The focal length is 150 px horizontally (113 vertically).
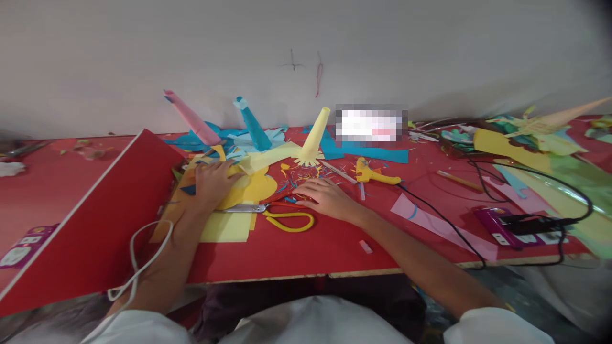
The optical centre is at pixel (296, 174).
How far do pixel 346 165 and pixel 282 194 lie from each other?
0.222 meters

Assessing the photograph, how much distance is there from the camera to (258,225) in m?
0.347

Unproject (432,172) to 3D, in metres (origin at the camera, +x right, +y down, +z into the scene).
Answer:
(0.399, -0.007, 0.444)

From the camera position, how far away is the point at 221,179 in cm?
36.7

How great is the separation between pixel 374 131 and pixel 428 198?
306 millimetres

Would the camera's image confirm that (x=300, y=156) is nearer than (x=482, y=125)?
Yes

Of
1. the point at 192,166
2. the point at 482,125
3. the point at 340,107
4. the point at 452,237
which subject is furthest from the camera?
the point at 482,125

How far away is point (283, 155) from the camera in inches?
18.65

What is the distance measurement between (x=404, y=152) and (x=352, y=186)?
0.251 meters

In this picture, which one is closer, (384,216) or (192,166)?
(384,216)

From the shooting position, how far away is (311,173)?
0.435 m

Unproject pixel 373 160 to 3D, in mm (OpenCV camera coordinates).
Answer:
(236, -53, 464)

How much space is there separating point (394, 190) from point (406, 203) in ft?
0.156

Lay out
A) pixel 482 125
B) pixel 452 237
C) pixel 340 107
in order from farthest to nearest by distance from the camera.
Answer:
pixel 482 125, pixel 340 107, pixel 452 237

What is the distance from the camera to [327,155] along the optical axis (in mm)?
476

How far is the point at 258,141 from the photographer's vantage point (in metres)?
0.451

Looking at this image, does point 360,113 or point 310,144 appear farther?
point 360,113

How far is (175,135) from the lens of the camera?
57.0 centimetres

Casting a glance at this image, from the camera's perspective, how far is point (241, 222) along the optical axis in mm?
354

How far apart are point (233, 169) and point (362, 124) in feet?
1.500

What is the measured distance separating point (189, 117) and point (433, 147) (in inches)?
29.65

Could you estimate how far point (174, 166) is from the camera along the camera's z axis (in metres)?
0.442

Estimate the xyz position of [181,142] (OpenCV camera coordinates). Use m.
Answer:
(-0.381, -0.136, 0.501)
